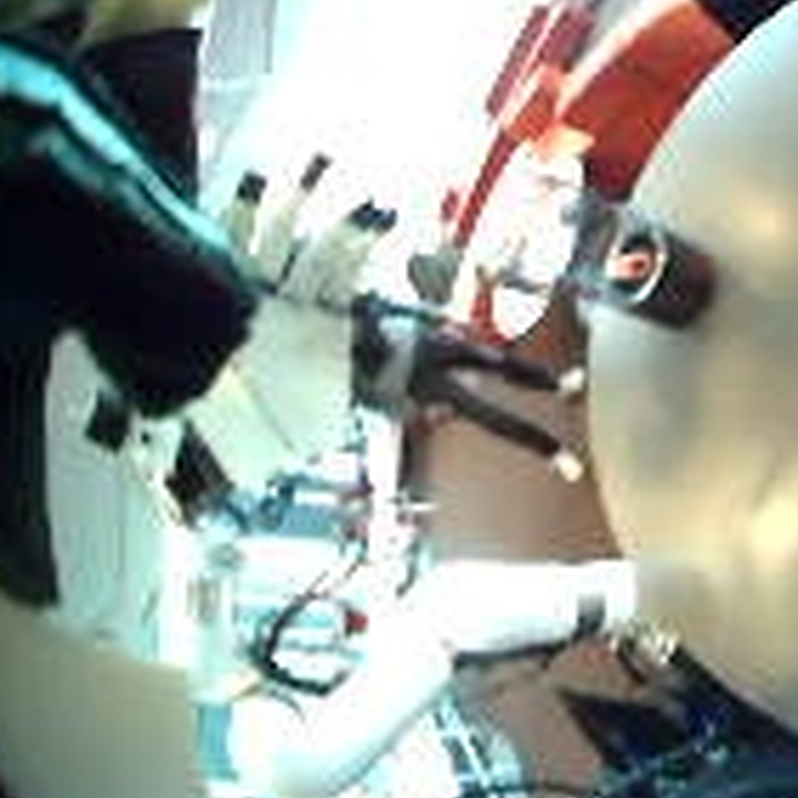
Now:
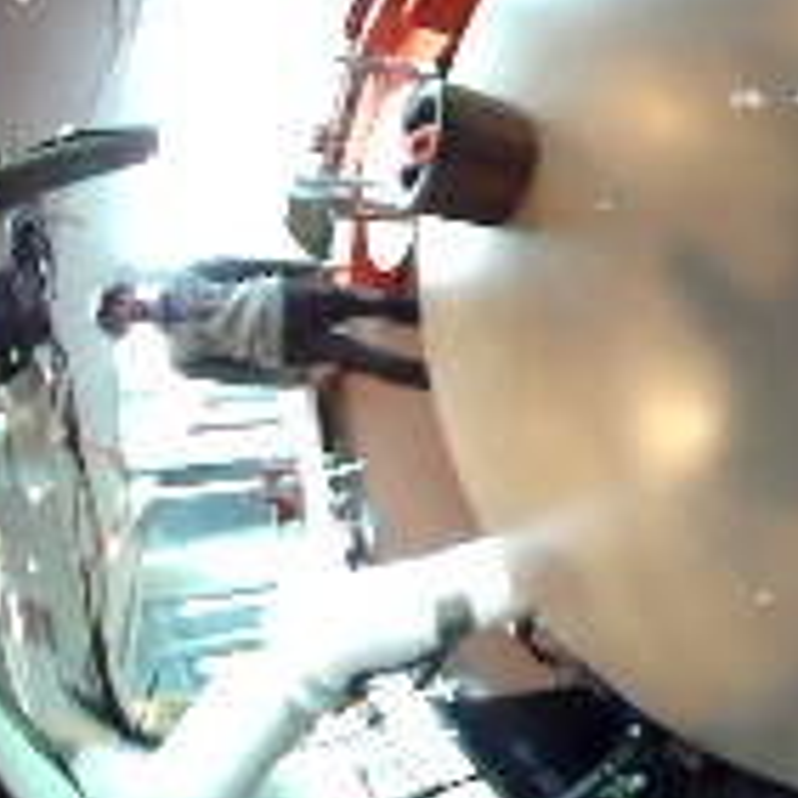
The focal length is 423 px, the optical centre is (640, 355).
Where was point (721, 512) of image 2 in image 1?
out of view
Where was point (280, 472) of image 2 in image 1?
[350, 496]
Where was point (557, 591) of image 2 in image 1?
[682, 599]
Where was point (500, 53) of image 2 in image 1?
[682, 200]
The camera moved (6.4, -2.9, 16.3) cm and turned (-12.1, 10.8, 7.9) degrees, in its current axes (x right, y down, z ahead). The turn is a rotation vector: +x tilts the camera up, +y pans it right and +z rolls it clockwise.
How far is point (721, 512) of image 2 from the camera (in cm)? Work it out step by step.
Match in image 1: out of view, so can't triangulate
Depth by eye ≈ 22.7 cm
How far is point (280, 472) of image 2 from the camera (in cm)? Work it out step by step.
Match in image 1: (350, 496)
Lens distortion: too large to triangulate
Depth by eye ≈ 358.5 cm
